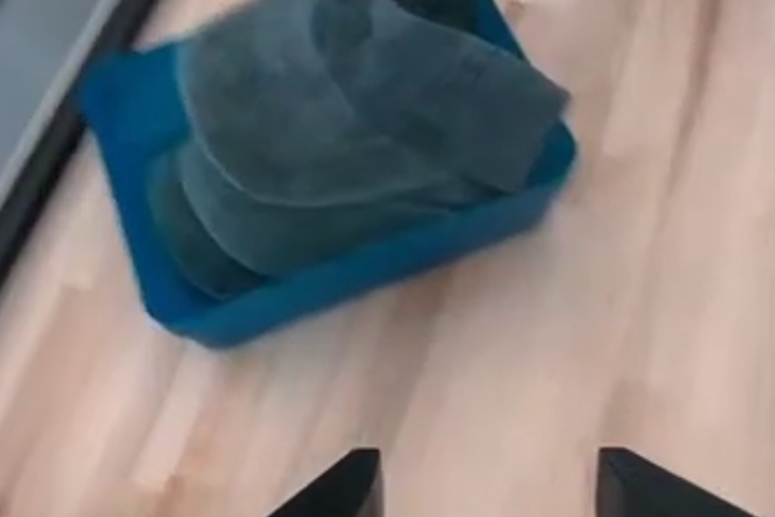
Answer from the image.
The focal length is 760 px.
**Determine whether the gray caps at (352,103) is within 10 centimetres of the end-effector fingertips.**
No

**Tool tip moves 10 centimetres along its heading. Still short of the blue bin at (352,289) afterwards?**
Yes

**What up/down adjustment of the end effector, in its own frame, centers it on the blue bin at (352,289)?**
Down by 6.1 centimetres

